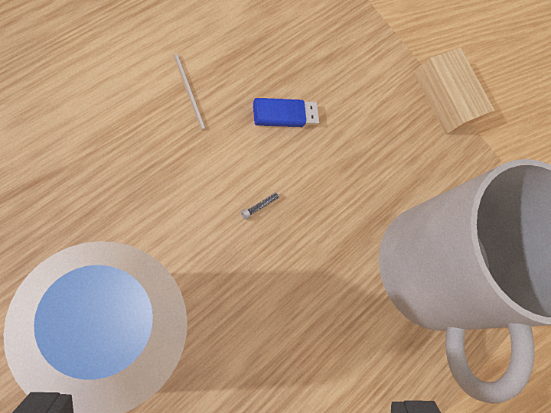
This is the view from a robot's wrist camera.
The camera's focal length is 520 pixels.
Could you estimate how far the mug at 457,275 is from the camera (centimetres)? Digits only. 24.3
Who's farther from the camera here, the plug at 285,112 or point 132,271? plug at 285,112
How much distance lies between point 154,53 and the block at 453,90, point to point (centimetres)? Digits only. 19.0
I need the actual distance from the bolt at 259,206 to point 519,66, not the on-screen one. I need it in centimetres. Digits only. 23.7
